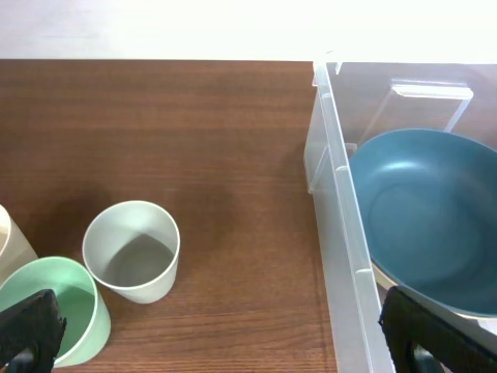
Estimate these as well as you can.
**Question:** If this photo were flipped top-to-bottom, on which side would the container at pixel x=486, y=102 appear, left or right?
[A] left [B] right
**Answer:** B

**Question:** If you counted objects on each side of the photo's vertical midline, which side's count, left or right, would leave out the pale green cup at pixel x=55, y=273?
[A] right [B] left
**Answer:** A

